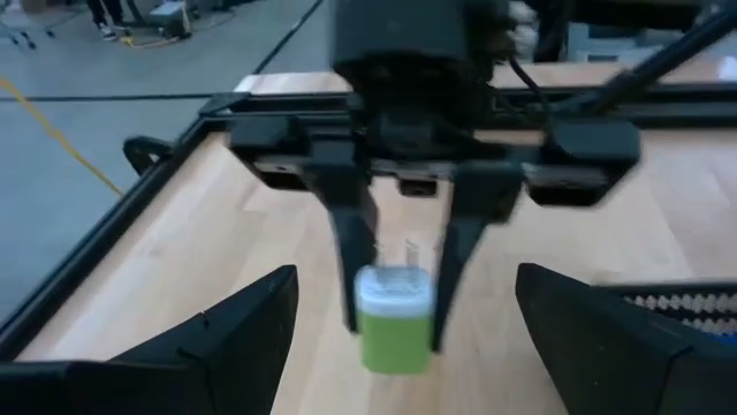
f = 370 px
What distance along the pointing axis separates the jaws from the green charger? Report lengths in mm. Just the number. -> 29
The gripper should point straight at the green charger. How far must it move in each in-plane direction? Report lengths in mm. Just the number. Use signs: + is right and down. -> [-1, +23]
